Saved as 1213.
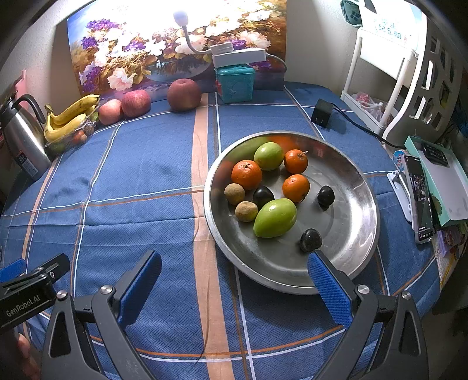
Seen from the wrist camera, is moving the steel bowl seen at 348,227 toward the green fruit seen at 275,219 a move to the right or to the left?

left

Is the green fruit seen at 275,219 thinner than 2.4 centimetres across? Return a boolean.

false

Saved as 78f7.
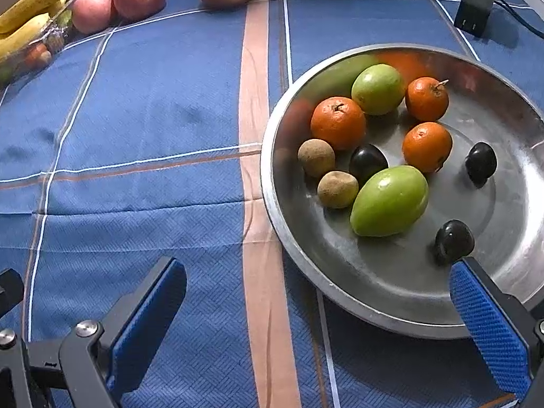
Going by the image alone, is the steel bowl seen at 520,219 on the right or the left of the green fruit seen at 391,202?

right

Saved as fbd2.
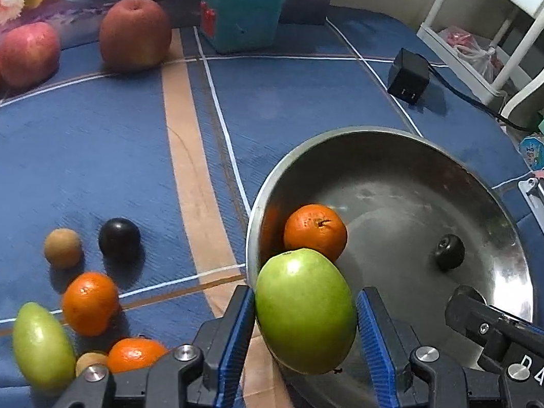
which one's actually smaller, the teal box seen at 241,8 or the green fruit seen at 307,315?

green fruit

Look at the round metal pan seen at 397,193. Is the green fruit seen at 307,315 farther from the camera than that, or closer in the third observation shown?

closer

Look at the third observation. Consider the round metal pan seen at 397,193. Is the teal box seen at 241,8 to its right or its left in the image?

left

